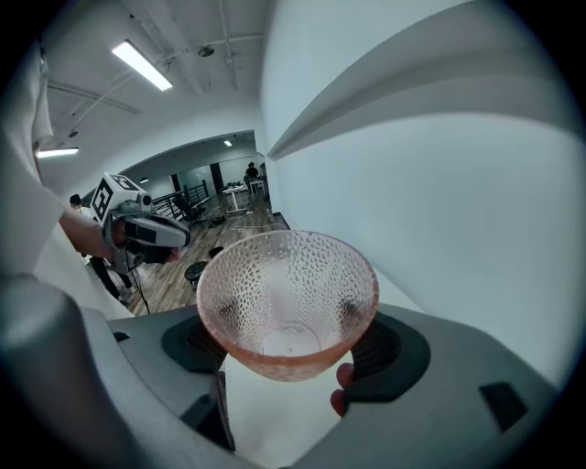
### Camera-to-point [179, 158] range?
Maybe 14.3 feet.

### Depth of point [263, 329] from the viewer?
Roughly 0.3 feet.

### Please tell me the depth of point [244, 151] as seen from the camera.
Somewhere near 16.7 feet.

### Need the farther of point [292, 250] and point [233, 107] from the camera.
Point [233, 107] lies farther out.

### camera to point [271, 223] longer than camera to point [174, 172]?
nope

